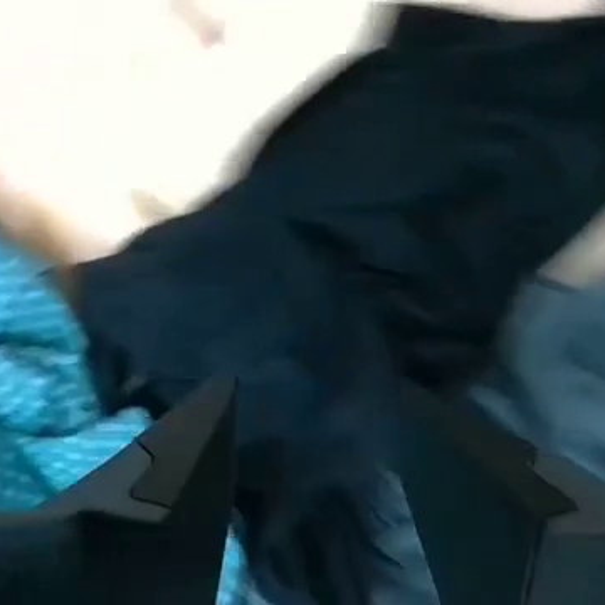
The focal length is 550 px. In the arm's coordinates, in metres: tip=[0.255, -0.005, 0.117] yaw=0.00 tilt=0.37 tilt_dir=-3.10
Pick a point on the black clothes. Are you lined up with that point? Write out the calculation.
Black clothes: pixel (400, 219)
Going straight down, the gripper lands at: (398, 262)
Offset right in the image ≈ 0.000 m
Offset up in the image ≈ 0.016 m
Image right, in the arm's axes = (cos(yaw), sin(yaw)) = (cos(0.00), sin(0.00)) = (1.000, 0.000)
Image up, in the arm's axes = (-sin(yaw), cos(yaw)) = (0.000, 1.000)
Move = offset right × image right + offset up × image up = 0.000 × (1.000, 0.000) + 0.016 × (0.000, 1.000) = (0.000, 0.016) m
Goal = tip + move = (0.255, -0.005) + (0.000, 0.016) = (0.255, 0.011) m
Length of the move = √(0.000² + 0.016²) = 0.016 m
Lined up (within 0.02 m)? 0.016 < 0.02, so yes
